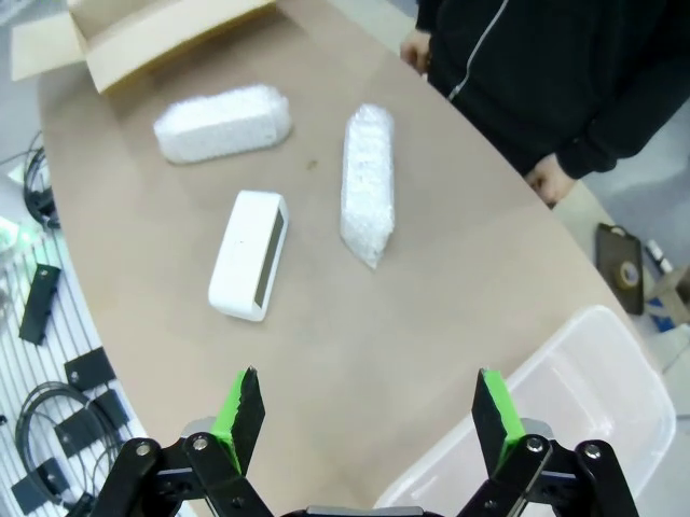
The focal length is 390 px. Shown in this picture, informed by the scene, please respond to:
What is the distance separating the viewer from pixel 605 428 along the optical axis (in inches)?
15.86

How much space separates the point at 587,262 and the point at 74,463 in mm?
857

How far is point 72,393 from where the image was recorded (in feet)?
1.65

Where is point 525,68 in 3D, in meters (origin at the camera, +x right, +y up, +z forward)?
(0.260, 0.287, 0.473)

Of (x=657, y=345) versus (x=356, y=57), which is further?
(x=657, y=345)

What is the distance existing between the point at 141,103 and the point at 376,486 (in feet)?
2.14

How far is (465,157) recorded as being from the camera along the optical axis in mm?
525

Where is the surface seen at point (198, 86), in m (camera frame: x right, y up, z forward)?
(-0.238, 0.293, 0.560)

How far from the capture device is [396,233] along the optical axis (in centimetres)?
48.2

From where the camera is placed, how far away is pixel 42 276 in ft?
1.90

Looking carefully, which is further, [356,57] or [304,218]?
[356,57]

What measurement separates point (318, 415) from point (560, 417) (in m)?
0.30

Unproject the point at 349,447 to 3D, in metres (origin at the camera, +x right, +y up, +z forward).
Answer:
(0.005, -0.197, 0.398)

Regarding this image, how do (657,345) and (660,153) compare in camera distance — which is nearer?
(657,345)

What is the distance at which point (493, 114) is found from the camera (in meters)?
0.57

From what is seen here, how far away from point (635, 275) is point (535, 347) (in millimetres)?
1491

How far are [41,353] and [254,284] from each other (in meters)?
0.51

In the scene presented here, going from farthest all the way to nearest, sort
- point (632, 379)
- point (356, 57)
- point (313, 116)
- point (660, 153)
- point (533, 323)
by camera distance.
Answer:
point (660, 153) → point (356, 57) → point (313, 116) → point (533, 323) → point (632, 379)

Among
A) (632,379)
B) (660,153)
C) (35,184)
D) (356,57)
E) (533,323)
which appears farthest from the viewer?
(660,153)

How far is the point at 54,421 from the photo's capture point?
497 mm

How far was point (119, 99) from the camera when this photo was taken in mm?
554

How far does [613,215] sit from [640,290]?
15.72 inches

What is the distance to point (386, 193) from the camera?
1.348 feet
